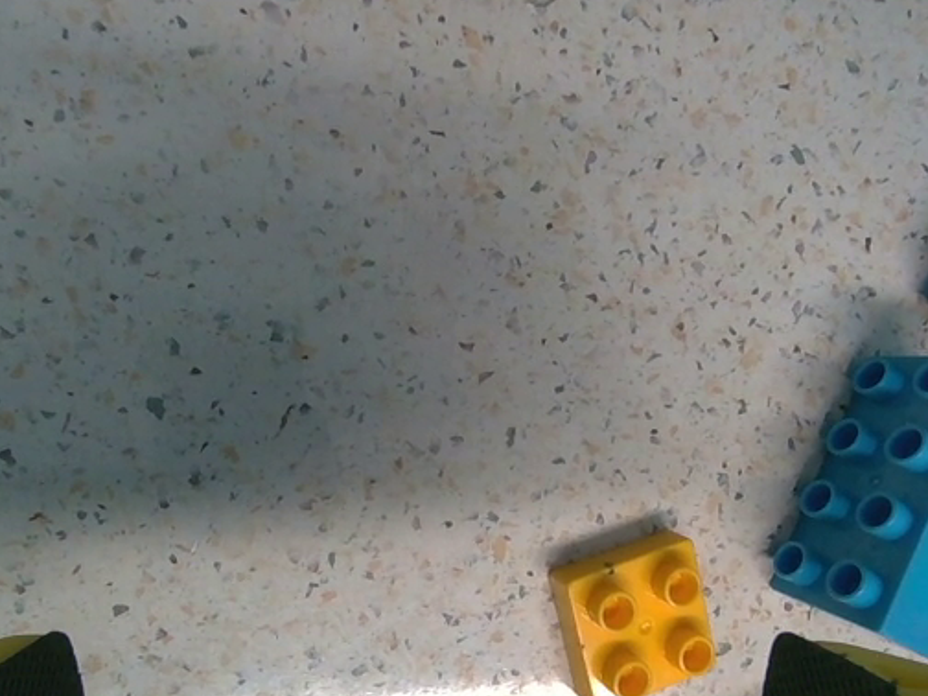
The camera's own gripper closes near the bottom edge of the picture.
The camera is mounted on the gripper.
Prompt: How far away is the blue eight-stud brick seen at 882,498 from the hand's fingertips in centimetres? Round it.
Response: 12 cm

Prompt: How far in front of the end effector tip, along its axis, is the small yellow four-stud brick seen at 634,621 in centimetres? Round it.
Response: 5 cm

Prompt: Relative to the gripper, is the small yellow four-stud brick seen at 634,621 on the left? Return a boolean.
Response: False

